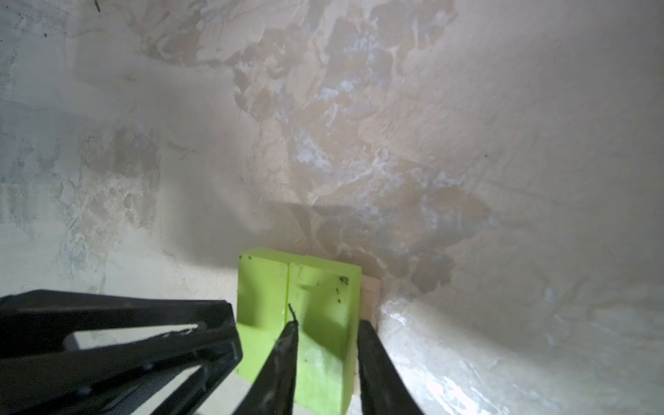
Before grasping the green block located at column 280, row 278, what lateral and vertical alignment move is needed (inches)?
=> left: 0.8 and up: 0.4
